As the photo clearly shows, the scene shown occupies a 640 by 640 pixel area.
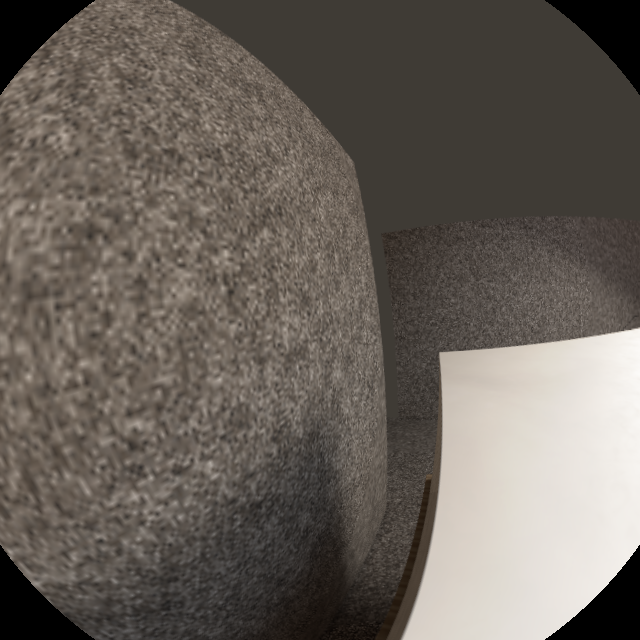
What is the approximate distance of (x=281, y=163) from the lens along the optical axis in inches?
20.02

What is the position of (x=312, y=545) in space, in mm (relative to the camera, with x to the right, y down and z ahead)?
(-22, 670, 472)

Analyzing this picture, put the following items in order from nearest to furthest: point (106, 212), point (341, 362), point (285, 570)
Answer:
point (106, 212)
point (285, 570)
point (341, 362)

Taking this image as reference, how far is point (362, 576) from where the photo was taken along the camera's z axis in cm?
77.6

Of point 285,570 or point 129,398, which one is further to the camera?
point 285,570

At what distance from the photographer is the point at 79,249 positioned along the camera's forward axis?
0.15 m

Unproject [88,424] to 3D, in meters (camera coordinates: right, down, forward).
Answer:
(-0.244, 0.110, 0.144)

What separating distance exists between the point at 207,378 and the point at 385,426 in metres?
1.23

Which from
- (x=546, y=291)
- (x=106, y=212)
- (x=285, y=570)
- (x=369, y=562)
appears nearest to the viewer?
(x=106, y=212)

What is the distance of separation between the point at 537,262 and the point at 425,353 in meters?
1.72

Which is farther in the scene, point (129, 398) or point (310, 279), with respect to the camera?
point (310, 279)

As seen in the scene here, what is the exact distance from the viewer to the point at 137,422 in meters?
0.20

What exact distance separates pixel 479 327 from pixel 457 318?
28.1 cm

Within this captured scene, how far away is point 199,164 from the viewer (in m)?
0.29

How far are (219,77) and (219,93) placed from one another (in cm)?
6.5

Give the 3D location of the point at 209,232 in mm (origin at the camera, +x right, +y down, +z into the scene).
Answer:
(-172, -137, 323)

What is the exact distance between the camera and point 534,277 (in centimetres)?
178.6

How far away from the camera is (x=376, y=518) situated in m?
1.10

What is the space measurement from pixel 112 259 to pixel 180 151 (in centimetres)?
20.7

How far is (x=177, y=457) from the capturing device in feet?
0.77

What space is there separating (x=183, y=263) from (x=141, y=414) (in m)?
0.20

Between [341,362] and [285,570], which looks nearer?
[285,570]

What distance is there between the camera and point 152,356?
23.3cm
